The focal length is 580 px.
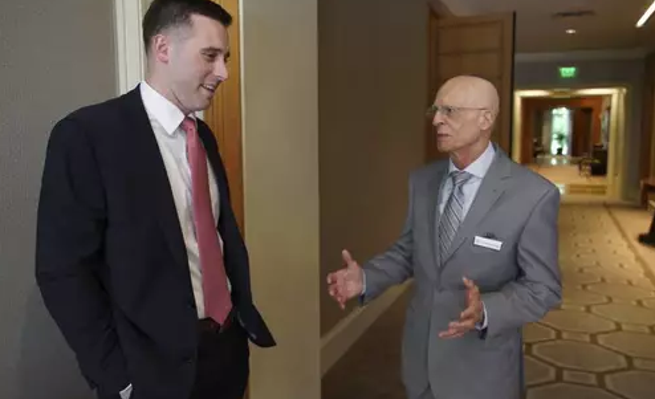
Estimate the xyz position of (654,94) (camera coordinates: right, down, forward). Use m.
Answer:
(5.90, -1.89, 10.41)

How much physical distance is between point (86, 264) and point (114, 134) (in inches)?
11.4

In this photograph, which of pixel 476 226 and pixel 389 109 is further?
pixel 389 109

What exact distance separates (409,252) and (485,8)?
22.0 feet

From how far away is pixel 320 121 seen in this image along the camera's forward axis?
3.29m

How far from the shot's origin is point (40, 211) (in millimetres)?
1208

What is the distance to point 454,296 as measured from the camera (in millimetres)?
1641

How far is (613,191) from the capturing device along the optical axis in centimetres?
1211

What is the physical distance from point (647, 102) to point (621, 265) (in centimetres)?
642

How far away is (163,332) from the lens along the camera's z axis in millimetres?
1295

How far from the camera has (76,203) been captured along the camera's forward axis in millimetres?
1199

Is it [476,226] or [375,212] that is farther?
[375,212]

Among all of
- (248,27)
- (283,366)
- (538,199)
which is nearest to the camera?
(538,199)

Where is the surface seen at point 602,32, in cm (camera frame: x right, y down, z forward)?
(456, -277, 956)

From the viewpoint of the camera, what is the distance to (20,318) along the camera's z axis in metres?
1.49

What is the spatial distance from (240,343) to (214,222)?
0.37 meters

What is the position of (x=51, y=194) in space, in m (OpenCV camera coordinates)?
(-0.57, -0.01, 1.20)

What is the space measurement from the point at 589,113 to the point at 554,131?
195 cm

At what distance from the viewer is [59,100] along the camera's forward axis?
156cm

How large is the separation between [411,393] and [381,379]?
1.66 meters

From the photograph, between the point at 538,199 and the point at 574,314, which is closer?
the point at 538,199

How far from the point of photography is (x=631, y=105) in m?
11.6

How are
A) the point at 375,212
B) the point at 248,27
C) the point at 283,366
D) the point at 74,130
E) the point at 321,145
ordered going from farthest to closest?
the point at 375,212
the point at 321,145
the point at 283,366
the point at 248,27
the point at 74,130
